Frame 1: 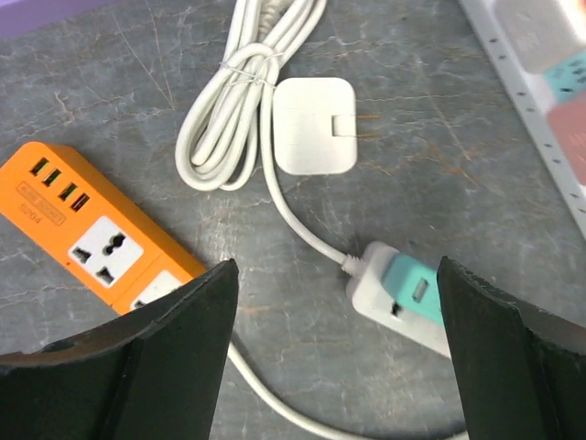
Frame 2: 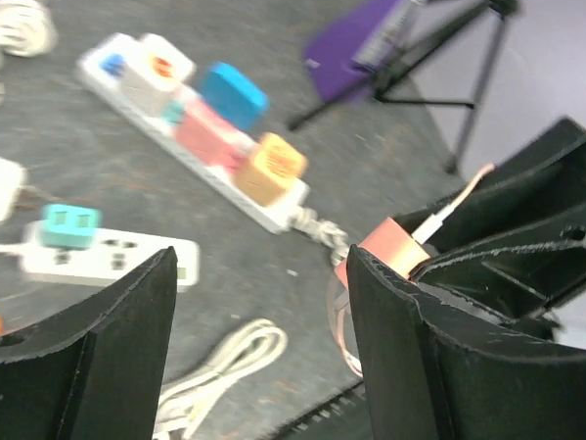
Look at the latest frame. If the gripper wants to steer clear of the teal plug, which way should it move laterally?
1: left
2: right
2
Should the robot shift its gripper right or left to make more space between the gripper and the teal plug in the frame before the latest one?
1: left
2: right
1
